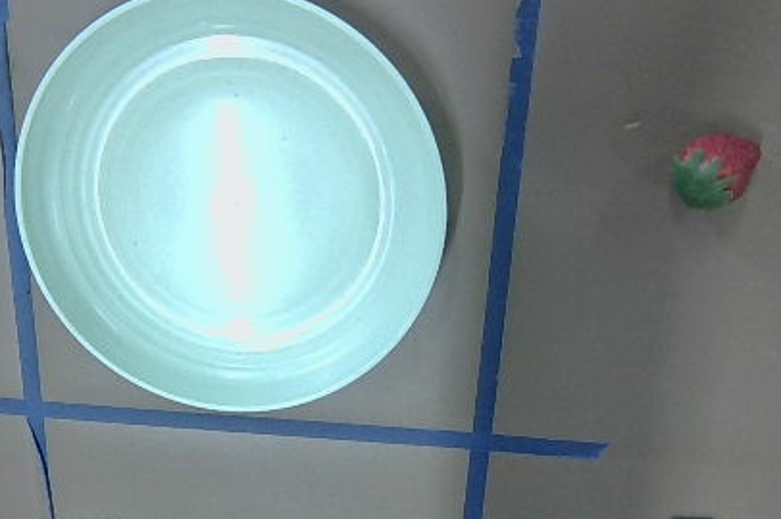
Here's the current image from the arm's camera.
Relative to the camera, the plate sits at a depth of 0.418 meters.
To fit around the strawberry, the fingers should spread 0.031 meters.
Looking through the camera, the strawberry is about 0.373 meters away.
